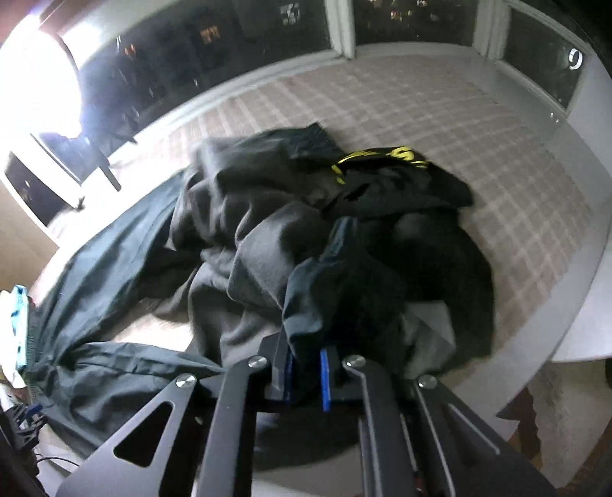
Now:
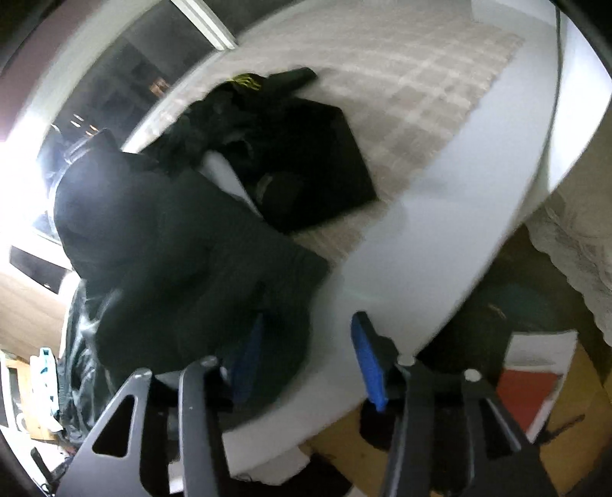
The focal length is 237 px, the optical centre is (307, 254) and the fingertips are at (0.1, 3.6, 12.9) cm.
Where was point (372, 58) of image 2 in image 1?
[508, 205]
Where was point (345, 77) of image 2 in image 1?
[490, 219]
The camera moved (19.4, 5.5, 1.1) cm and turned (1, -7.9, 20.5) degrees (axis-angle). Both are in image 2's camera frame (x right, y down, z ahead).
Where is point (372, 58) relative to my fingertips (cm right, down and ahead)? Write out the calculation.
Match in image 1: (508, 205)
Lens distortion: too large to triangulate
Depth ≈ 18.6 cm
Right of the camera ≈ 7.3 cm
Down from the camera ≈ -21.7 cm
Offset = (right, down, depth) - fingertips = (7.3, -21.7, 18.6) - (0.1, 3.6, 12.9) = (7.2, -25.3, 5.7) cm
Is that point where the fingertips would close? no
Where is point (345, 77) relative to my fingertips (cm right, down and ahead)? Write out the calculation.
Match in image 1: (490, 219)
Lens distortion: too large to triangulate
Depth ≈ 18.8 cm
Right of the camera ≈ 3.9 cm
Down from the camera ≈ -18.0 cm
Offset = (right, down, depth) - fingertips = (3.9, -18.0, 18.8) - (0.1, 3.6, 12.9) = (3.8, -21.6, 5.9) cm
Is that point where the fingertips would close? no
